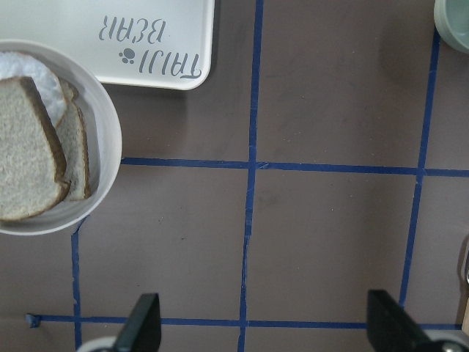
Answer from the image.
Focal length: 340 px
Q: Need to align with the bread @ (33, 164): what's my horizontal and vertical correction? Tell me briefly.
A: 20.3 cm to the left and 5.0 cm up, then it's aligned.
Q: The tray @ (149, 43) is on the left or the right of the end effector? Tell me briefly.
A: It's left for the tray @ (149, 43).
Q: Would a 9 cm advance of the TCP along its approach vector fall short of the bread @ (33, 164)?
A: yes
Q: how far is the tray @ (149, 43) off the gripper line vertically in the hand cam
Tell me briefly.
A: A correction of 19.6 cm up.
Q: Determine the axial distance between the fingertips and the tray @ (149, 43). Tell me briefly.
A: About 30.0 cm.
